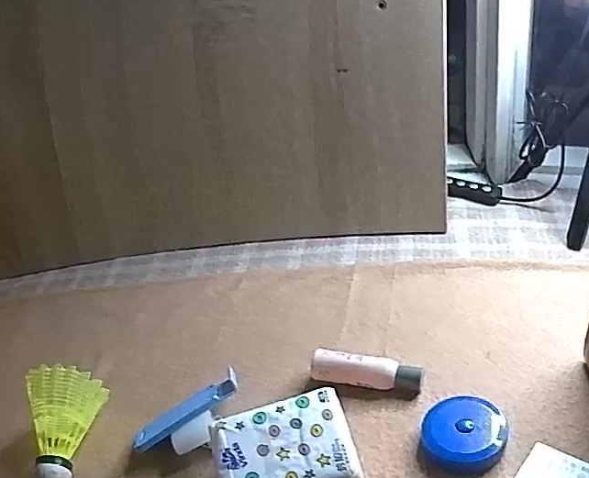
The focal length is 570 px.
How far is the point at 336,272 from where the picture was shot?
0.463m

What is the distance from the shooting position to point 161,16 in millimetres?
481

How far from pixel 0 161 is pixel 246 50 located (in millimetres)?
299

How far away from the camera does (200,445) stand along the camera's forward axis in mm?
335

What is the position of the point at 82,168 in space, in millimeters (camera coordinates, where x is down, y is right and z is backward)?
(-84, -217, -551)

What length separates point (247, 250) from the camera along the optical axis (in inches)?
20.99

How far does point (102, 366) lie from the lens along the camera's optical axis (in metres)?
0.430

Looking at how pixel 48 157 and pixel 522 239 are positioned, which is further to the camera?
pixel 48 157

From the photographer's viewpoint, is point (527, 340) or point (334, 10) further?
point (334, 10)

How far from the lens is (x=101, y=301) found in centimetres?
51.5

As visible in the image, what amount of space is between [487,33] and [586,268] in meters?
0.247

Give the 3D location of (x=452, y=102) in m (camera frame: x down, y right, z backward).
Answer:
(-0.156, 0.161, -0.598)

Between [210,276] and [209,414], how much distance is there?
0.185 metres

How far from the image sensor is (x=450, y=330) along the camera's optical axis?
0.378 m

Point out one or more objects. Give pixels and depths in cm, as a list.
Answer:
- tissue pack (284, 464): 27.6 cm
- yellow shuttlecock (62, 427): 34.2 cm
- pink tube (367, 372): 33.9 cm
- blue holder (186, 414): 32.9 cm
- blue lid (463, 432): 28.6 cm
- wooden board (191, 51): 48.8 cm

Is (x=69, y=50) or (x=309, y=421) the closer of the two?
(x=309, y=421)

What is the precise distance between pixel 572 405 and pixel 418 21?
321 mm

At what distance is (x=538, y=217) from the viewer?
496 mm
